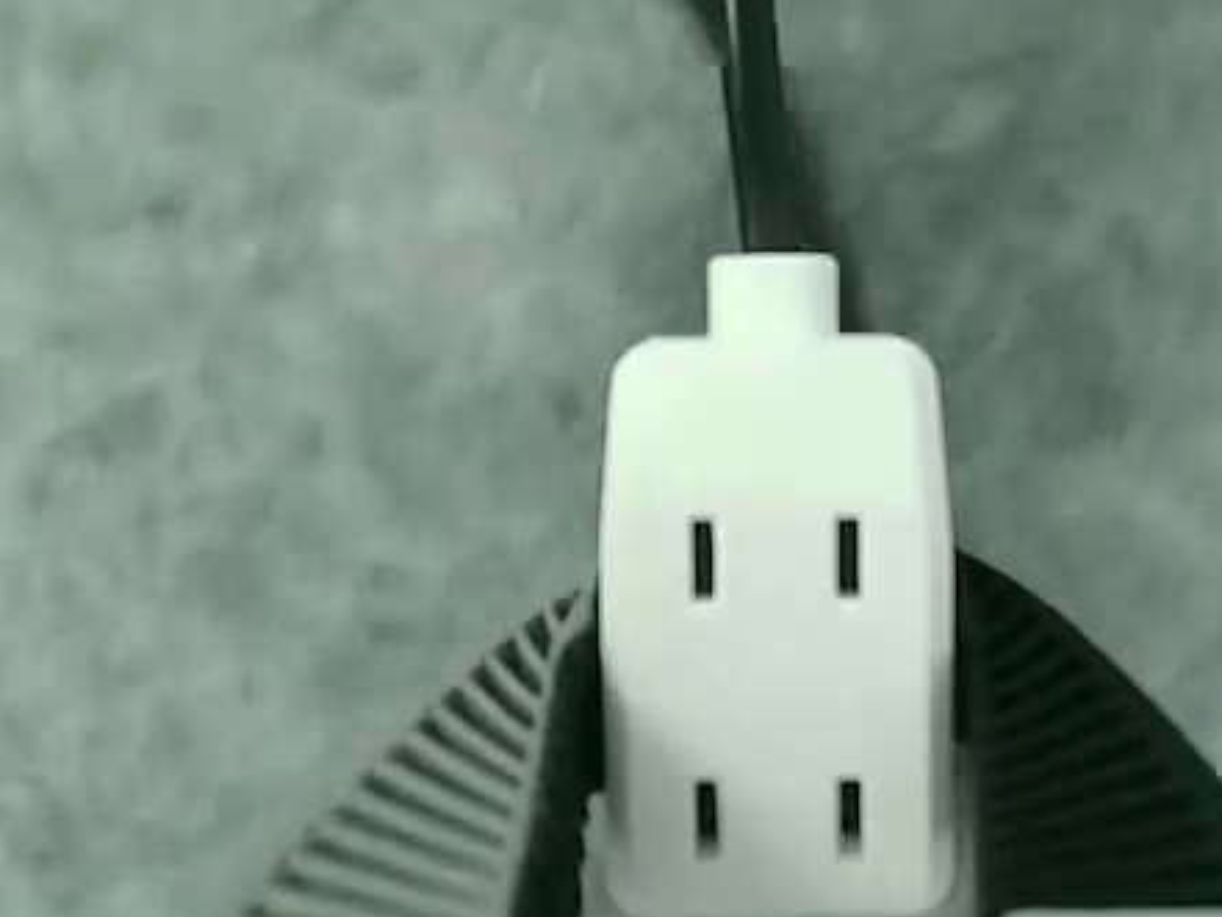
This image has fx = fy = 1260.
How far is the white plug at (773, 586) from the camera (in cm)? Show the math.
Real span: about 2.8 cm
Endpoints: (599, 588), (951, 585)
Span in pixels = sqrt((951 - 599)^2 + (588 - 585)^2) = 352 px
Depth = focal length * real span / span in pixels = 1260 * 2.8 / 352 = 10.0 cm
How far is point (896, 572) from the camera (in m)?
0.099
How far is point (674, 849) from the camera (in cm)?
10.0
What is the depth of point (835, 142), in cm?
12.0
